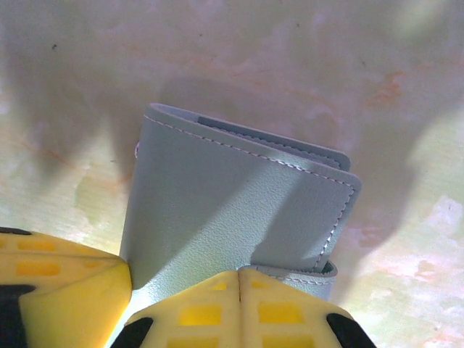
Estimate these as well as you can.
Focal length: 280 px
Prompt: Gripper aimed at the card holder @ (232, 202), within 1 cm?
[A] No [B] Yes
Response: [A] No

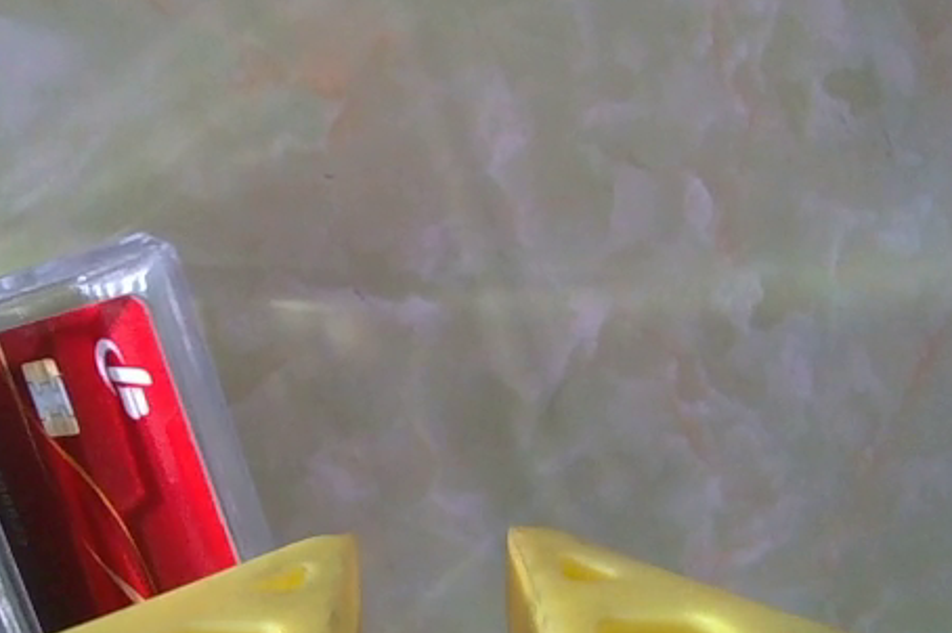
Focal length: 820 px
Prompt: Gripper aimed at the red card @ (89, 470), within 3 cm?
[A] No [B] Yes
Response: [A] No

